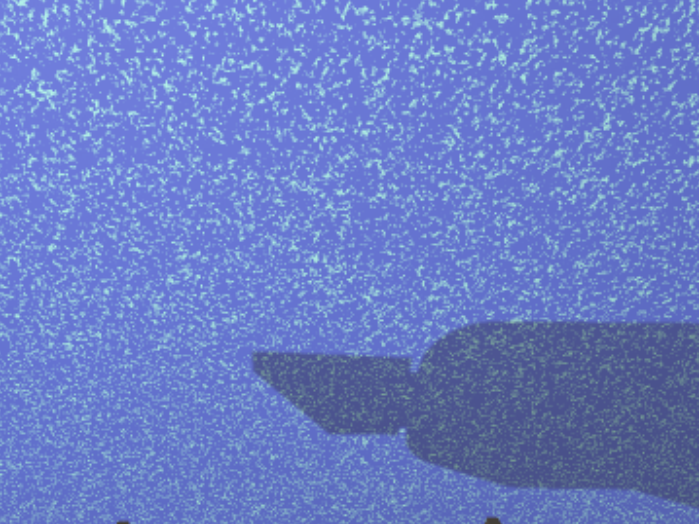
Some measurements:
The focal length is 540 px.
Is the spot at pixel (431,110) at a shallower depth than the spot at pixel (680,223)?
Yes.

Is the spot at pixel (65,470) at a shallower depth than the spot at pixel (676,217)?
No.

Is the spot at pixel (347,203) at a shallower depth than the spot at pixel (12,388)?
Yes.

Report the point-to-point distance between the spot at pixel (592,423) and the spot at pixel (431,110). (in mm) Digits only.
134

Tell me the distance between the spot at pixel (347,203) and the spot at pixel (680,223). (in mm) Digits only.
85

